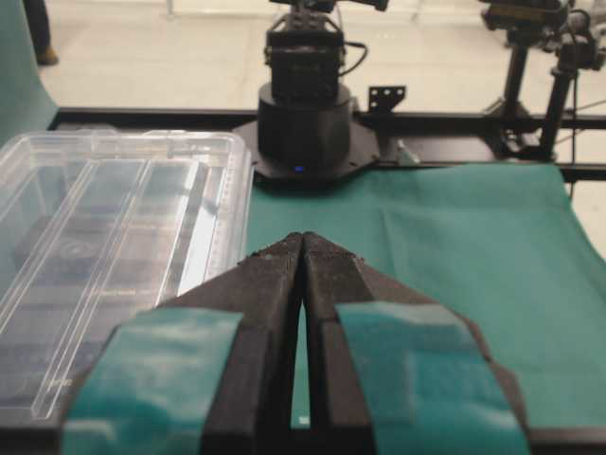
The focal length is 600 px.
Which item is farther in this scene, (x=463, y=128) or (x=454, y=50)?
(x=454, y=50)

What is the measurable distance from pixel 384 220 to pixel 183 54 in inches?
119.60

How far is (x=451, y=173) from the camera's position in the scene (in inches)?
31.12

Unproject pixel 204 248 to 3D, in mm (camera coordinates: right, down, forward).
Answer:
(-65, 19, 452)

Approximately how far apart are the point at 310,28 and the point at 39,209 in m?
0.377

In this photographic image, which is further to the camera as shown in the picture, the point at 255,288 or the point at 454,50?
the point at 454,50

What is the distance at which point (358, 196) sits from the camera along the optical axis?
773 mm

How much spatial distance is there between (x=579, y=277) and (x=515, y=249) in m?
0.073

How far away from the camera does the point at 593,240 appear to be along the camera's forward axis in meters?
0.709

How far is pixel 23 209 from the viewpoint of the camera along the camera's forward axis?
1.509ft

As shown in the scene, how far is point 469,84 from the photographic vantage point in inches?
119.14

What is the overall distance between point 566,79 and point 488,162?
143 mm

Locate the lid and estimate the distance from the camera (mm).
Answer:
[114,218], 518 mm

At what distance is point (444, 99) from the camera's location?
285.3 cm

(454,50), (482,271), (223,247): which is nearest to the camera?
(223,247)

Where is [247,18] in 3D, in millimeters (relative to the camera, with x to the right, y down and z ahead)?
(-299, -1371, 4031)

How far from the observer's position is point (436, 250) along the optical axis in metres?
0.673

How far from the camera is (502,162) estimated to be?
824mm
